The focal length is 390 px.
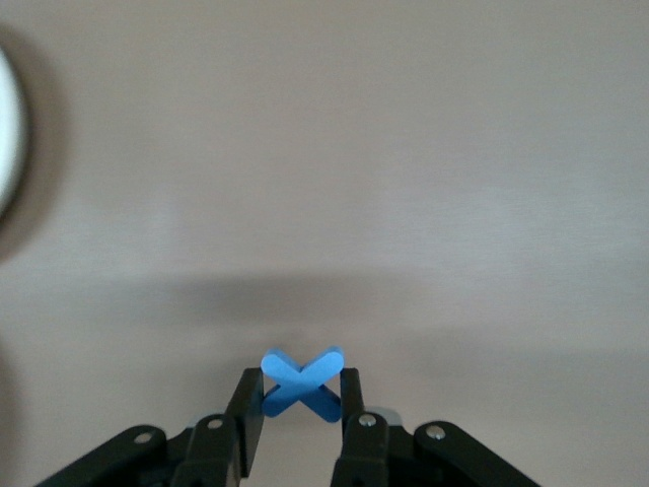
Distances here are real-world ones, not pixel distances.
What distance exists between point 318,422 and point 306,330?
0.058 meters

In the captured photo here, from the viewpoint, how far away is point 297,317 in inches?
9.82

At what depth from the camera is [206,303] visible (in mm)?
257

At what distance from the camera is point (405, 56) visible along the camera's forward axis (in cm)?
25.0

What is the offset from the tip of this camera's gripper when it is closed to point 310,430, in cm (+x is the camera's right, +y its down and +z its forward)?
(0.1, 5.6, 8.1)

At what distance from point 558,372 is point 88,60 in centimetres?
37.3

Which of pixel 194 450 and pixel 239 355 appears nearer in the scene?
pixel 194 450

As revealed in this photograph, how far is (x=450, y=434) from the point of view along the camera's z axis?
0.106 m

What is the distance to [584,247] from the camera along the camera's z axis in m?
0.232

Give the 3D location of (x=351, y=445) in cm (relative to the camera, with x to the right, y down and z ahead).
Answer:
(0.7, 5.3, 10.3)

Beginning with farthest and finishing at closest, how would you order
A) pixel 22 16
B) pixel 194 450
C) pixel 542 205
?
1. pixel 22 16
2. pixel 542 205
3. pixel 194 450

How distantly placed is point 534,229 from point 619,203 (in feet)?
0.166

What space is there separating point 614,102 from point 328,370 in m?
0.234

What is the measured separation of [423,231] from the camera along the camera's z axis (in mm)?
243

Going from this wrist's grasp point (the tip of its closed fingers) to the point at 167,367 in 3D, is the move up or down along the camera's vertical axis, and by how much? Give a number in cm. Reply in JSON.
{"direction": "down", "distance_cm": 2.1}

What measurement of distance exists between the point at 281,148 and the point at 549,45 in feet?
0.584

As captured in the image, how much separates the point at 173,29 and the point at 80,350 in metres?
0.230

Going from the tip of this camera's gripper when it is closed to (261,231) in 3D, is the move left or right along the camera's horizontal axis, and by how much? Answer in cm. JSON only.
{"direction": "left", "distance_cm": 3.2}

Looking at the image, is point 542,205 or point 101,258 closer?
point 542,205

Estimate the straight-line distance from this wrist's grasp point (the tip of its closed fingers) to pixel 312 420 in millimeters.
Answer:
95

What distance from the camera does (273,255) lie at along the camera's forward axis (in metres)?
0.253

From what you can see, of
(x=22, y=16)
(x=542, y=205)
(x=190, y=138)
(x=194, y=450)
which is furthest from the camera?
(x=22, y=16)

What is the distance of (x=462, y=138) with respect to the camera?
0.797 feet

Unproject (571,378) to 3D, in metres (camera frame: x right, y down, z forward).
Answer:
(0.144, 0.079, 0.229)

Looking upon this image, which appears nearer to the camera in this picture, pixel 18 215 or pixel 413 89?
pixel 413 89

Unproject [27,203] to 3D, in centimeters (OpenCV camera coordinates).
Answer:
(-21.3, -3.0, 27.7)

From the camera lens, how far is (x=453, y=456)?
0.322 feet
